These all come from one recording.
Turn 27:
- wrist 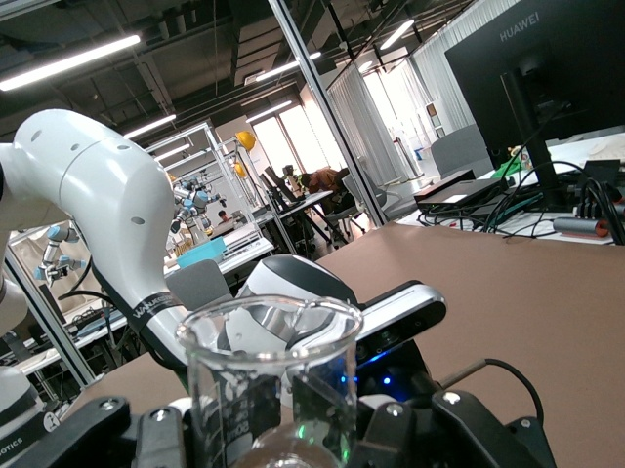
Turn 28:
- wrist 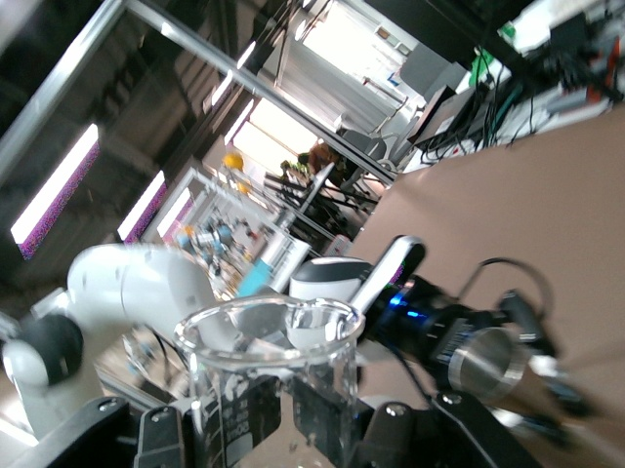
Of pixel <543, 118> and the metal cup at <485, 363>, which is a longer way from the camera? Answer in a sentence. Seen from the camera, of pixel <543, 118> and the metal cup at <485, 363> the further one is pixel <543, 118>.
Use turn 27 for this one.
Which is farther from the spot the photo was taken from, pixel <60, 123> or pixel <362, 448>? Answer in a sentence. Given pixel <60, 123> and pixel <362, 448>, the farther one from the lens is pixel <60, 123>.
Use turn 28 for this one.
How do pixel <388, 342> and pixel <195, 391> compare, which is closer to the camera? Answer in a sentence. Depth-wise, of pixel <388, 342> and pixel <195, 391>, the nearer is pixel <195, 391>.
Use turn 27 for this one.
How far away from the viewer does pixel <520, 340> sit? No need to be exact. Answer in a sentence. Pixel <520, 340> sits 0.50 m from the camera.
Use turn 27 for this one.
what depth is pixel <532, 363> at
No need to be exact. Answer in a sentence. The distance between the lens and pixel <532, 363> is 0.45 m.
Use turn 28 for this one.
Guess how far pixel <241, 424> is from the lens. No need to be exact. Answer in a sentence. The z-distance from the camera to pixel <241, 424> is 0.09 m.
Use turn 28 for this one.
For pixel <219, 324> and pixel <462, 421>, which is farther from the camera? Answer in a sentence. Of the pair pixel <219, 324> and pixel <462, 421>, the one farther out is pixel <219, 324>.
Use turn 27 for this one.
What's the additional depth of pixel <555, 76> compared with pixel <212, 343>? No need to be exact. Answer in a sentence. The additional distance from the camera to pixel <555, 76>, beyond pixel <212, 343>, is 0.69 m.
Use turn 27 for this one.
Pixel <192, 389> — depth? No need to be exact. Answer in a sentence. The scene depth at pixel <192, 389> is 0.10 m.
